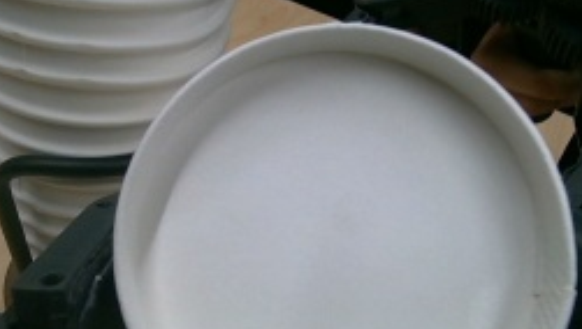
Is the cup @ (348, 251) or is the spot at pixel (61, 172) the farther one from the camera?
the spot at pixel (61, 172)

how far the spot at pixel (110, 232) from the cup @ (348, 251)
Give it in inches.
~1.5 inches

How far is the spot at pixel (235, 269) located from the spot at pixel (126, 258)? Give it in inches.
~0.6 inches

